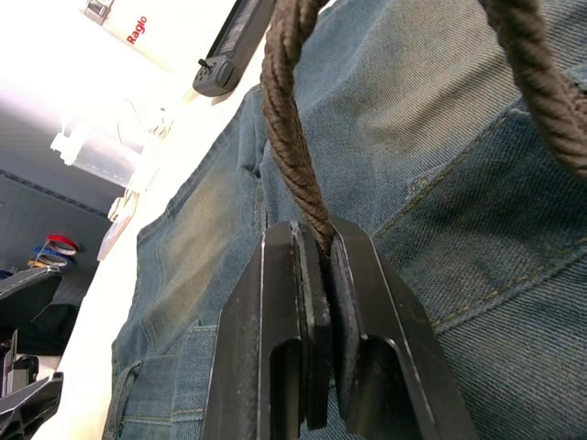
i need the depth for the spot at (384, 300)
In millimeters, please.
About 62 millimeters.
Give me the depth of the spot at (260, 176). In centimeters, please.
About 25.2 centimeters.
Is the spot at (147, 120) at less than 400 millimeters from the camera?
Nope.
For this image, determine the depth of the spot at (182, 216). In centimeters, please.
About 40.2 centimeters.
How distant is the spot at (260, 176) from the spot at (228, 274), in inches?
About 2.9 inches.
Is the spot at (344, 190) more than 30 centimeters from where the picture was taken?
Nope.
